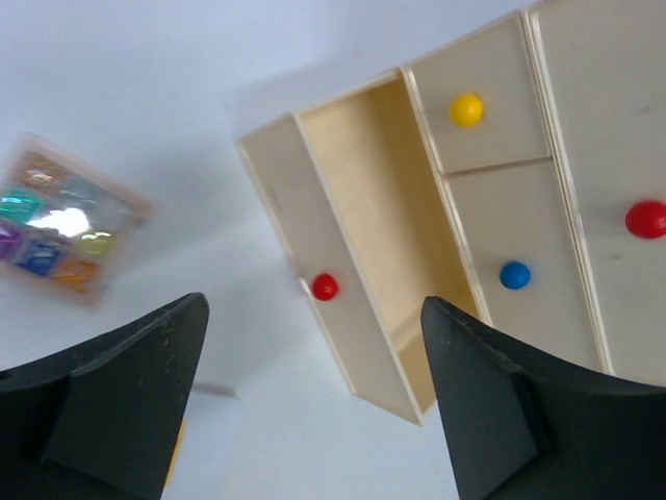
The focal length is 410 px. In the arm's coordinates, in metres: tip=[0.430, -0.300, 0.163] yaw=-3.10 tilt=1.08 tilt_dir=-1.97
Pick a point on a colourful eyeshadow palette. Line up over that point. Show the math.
Colourful eyeshadow palette: pixel (68, 219)
Where the gripper would land: (184, 289)
Error right in the picture ≈ -0.064 m
Error up in the picture ≈ 0.039 m
Picture right, in the arm's axes = (cos(yaw), sin(yaw)) = (cos(-3.10), sin(-3.10)) = (-0.999, -0.042)
Picture up, in the arm's axes = (-sin(yaw), cos(yaw)) = (0.042, -0.999)
Move = error right × picture right + error up × picture up = -0.064 × (-0.999, -0.042) + 0.039 × (0.042, -0.999) = (0.066, -0.036) m
Goal = tip + move = (0.430, -0.300) + (0.066, -0.036) = (0.496, -0.336) m
Distance to move = √(0.066² + (-0.036)²) = 0.075 m
Already lined up (within 0.02 m)? 0.075 ≥ 0.02, so no
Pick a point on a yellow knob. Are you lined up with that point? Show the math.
Yellow knob: pixel (465, 111)
Where the gripper would land: (184, 289)
Error right in the picture ≈ 0.121 m
Error up in the picture ≈ 0.107 m
Picture right, in the arm's axes = (cos(yaw), sin(yaw)) = (cos(-3.10), sin(-3.10)) = (-0.999, -0.042)
Picture up, in the arm's axes = (-sin(yaw), cos(yaw)) = (0.042, -0.999)
Move = error right × picture right + error up × picture up = 0.121 × (-0.999, -0.042) + 0.107 × (0.042, -0.999) = (-0.116, -0.112) m
Goal = tip + move = (0.430, -0.300) + (-0.116, -0.112) = (0.314, -0.412) m
Distance to move = √((-0.116)² + (-0.112)²) = 0.161 m
Lined up (within 0.02 m)? 0.161 ≥ 0.02, so no
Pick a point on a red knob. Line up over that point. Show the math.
Red knob: pixel (646, 218)
Where the gripper would land: (184, 289)
Error right in the picture ≈ 0.159 m
Error up in the picture ≈ 0.039 m
Picture right, in the arm's axes = (cos(yaw), sin(yaw)) = (cos(-3.10), sin(-3.10)) = (-0.999, -0.042)
Picture up, in the arm's axes = (-sin(yaw), cos(yaw)) = (0.042, -0.999)
Move = error right × picture right + error up × picture up = 0.159 × (-0.999, -0.042) + 0.039 × (0.042, -0.999) = (-0.157, -0.046) m
Goal = tip + move = (0.430, -0.300) + (-0.157, -0.046) = (0.273, -0.346) m
Distance to move = √((-0.157)² + (-0.046)²) = 0.164 m
Already lined up (within 0.02 m)? 0.164 ≥ 0.02, so no
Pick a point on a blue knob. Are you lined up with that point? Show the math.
Blue knob: pixel (514, 276)
Where the gripper would land: (184, 289)
Error right in the picture ≈ 0.177 m
Error up in the picture ≈ 0.010 m
Picture right, in the arm's axes = (cos(yaw), sin(yaw)) = (cos(-3.10), sin(-3.10)) = (-0.999, -0.042)
Picture up, in the arm's axes = (-sin(yaw), cos(yaw)) = (0.042, -0.999)
Move = error right × picture right + error up × picture up = 0.177 × (-0.999, -0.042) + 0.010 × (0.042, -0.999) = (-0.176, -0.017) m
Goal = tip + move = (0.430, -0.300) + (-0.176, -0.017) = (0.254, -0.317) m
Distance to move = √((-0.176)² + (-0.017)²) = 0.177 m
Lined up (within 0.02 m)? 0.177 ≥ 0.02, so no
